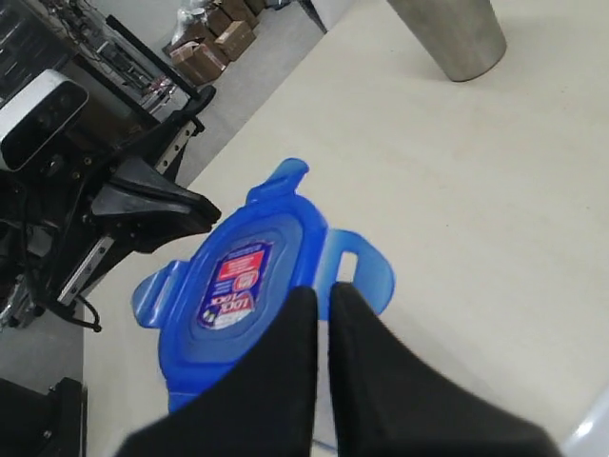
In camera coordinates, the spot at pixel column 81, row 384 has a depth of 23.6 inches.
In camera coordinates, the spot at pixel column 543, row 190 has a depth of 13.2 inches.
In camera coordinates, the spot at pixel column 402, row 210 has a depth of 16.3 inches.
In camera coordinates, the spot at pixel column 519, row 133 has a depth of 15.0 inches.
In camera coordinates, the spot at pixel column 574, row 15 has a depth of 16.5 inches.
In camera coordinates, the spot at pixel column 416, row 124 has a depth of 18.7 inches.
